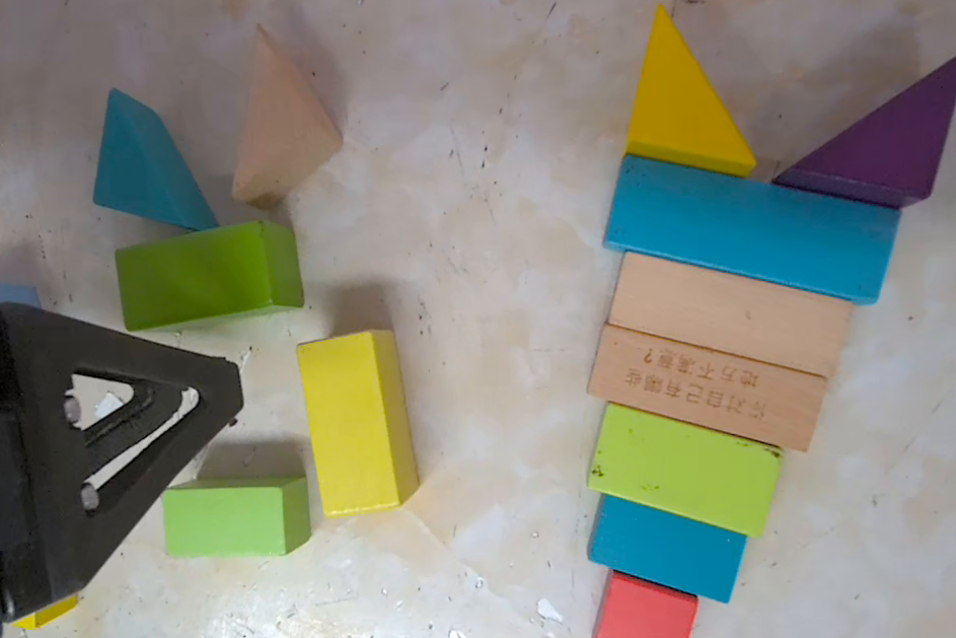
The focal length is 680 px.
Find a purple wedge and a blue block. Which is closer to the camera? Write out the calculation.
Purple wedge: at (887, 141), depth ≈ 20.8 cm
Blue block: at (665, 549), depth ≈ 24.1 cm
Compare the depths: 20.8 < 24.1
Closer to the camera: purple wedge
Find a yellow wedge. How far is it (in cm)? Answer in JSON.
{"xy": [683, 109], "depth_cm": 21.7}
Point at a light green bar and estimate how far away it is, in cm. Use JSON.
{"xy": [683, 470], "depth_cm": 23.7}
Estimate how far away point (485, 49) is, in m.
0.257
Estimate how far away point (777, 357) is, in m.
0.230
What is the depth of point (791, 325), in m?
0.229
